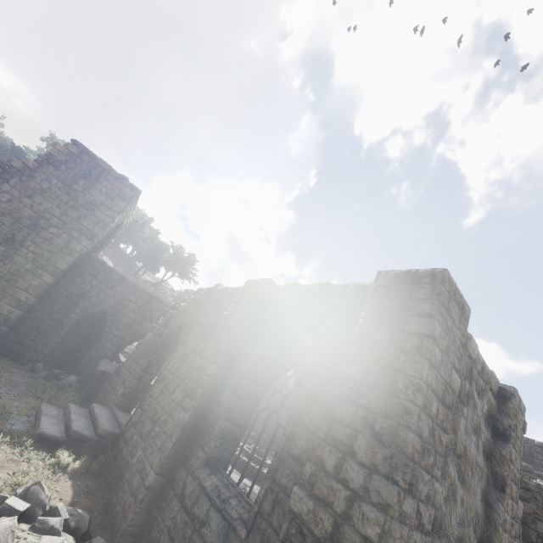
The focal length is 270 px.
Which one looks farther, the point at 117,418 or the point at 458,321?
the point at 117,418

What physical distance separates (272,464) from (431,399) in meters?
2.98

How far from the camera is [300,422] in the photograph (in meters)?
5.03

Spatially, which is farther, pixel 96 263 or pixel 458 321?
pixel 96 263

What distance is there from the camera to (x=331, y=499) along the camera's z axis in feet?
11.8

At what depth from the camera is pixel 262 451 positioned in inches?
557

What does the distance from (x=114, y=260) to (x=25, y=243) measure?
44.6 metres

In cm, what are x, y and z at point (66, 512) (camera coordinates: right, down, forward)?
(-394, 464, 522)

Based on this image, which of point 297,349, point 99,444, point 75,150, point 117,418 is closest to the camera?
point 297,349

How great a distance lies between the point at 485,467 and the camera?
590 cm

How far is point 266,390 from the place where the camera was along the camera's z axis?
6.97m

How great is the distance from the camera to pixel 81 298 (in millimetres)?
15227

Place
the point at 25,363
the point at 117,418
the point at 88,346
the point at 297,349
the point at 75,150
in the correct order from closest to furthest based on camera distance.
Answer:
1. the point at 297,349
2. the point at 117,418
3. the point at 25,363
4. the point at 75,150
5. the point at 88,346

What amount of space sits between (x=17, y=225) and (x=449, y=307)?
1802 cm

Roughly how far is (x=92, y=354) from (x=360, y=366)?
15.9 m

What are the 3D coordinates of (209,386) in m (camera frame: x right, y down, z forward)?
(-1.63, 3.01, 7.12)

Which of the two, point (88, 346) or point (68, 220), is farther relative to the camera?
point (88, 346)

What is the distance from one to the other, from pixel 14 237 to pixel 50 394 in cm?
789

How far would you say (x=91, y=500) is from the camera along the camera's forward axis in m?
6.71

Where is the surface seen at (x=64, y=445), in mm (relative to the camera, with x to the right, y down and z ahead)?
(-5927, 5002, 7789)

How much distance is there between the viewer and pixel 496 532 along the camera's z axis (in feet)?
18.1

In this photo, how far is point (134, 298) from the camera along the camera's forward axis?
16.6 m

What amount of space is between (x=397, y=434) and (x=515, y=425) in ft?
17.5
